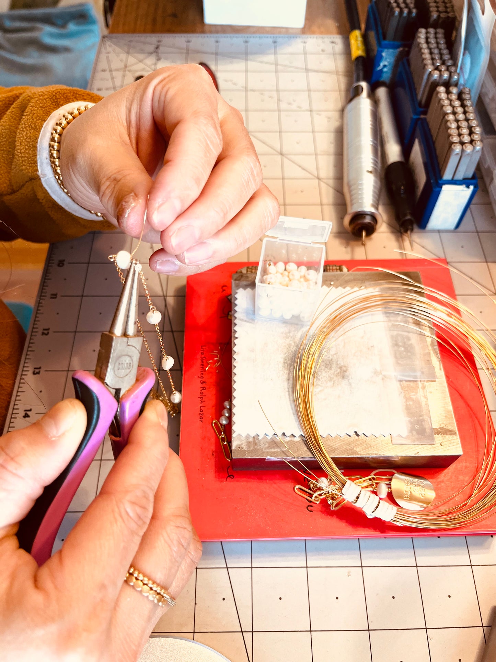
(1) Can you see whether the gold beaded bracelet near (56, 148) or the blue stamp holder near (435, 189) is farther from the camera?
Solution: the blue stamp holder
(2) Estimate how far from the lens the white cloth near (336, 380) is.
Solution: 0.309 metres
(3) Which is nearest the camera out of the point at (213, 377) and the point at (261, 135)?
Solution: the point at (213, 377)
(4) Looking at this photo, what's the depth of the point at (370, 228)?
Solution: 0.375 metres
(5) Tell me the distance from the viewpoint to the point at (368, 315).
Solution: 0.329 metres
